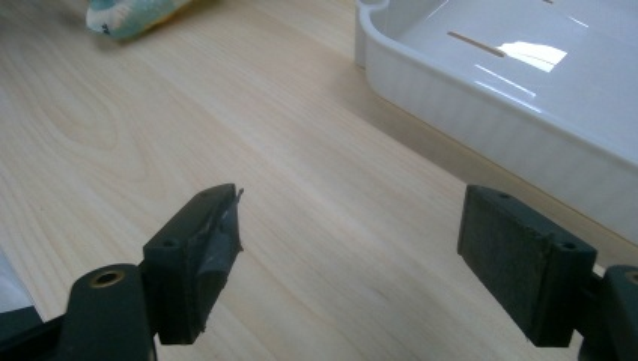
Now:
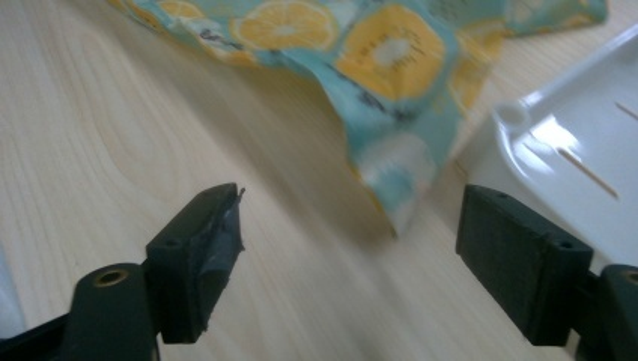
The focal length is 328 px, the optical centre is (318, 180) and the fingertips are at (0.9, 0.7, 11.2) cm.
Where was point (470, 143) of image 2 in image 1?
[356, 41]
